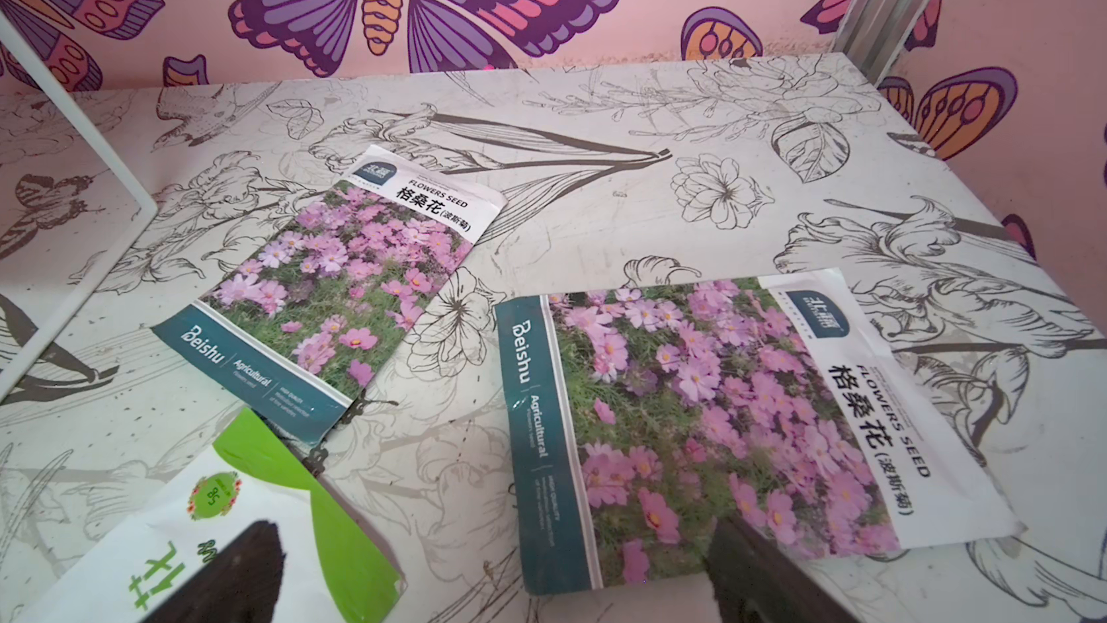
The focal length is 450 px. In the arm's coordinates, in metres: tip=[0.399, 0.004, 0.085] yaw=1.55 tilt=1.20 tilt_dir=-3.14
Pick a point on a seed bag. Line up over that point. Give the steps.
Seed bag: at (700, 403)
Going straight down, the gripper lands at: (510, 615)
Error right in the image ~ 0.082 m
Error up in the image ~ 0.068 m
Image right, in the arm's axes = (cos(yaw), sin(yaw)) = (cos(1.55), sin(1.55)) = (0.021, 1.000)
Image up, in the arm's axes = (-sin(yaw), cos(yaw)) = (-1.000, 0.021)
Move = error right * image right + error up * image up = 0.082 * (0.021, 1.000) + 0.068 * (-1.000, 0.021) = (-0.066, 0.083) m
Goal = tip + move = (0.399, 0.004) + (-0.066, 0.083) = (0.333, 0.087) m
Distance to move = sqrt((-0.066)**2 + 0.083**2) = 0.106 m
Already lined up (within 0.02 m)? 0.106 >= 0.02, so no
